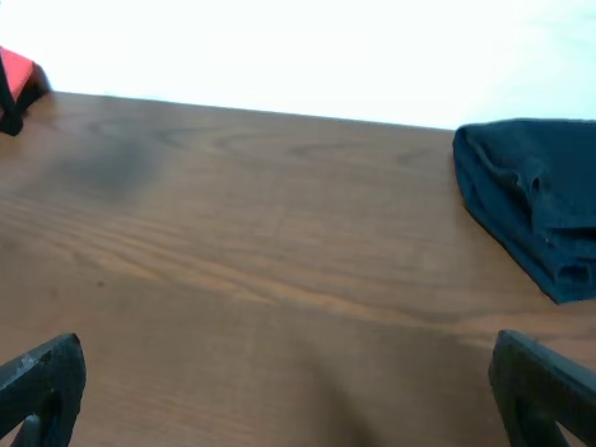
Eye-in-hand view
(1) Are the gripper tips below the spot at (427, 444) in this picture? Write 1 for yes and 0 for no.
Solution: 0
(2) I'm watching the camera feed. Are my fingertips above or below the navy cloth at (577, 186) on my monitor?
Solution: below
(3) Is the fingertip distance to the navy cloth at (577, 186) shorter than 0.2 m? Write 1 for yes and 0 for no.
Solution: 0
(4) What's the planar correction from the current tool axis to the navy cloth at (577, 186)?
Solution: 0.281 m right, 0.067 m down
